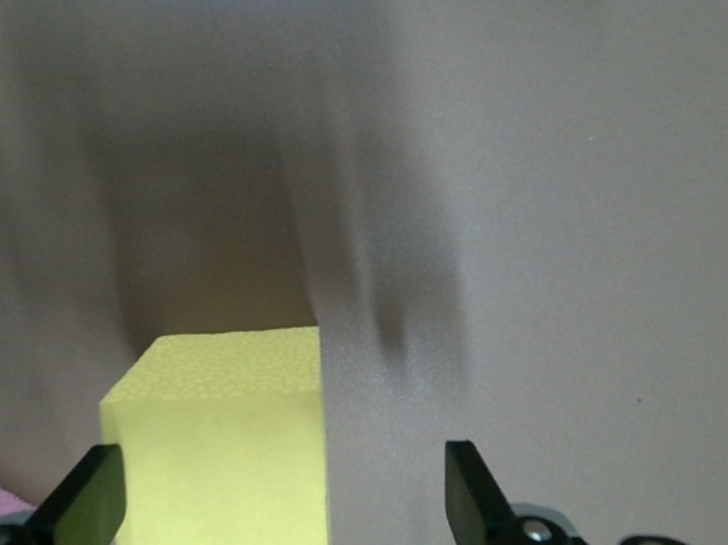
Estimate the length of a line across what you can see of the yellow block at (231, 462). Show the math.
Actual span ≈ 5.1 cm
Edges: (125, 469), (324, 457)
Span in the image = √((324 − 125)² + (469 − 457)²) = 199 px
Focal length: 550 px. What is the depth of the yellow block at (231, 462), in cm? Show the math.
Depth = focal length × actual span / span in the image = 550 × 5.1 / 199 = 14.1 cm
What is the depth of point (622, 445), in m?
0.21
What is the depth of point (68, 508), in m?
0.12
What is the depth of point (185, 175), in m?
0.19
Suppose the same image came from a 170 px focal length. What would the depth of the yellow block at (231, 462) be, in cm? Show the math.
Depth = focal length × actual span / span in the image = 170 × 5.1 / 199 = 4.4 cm
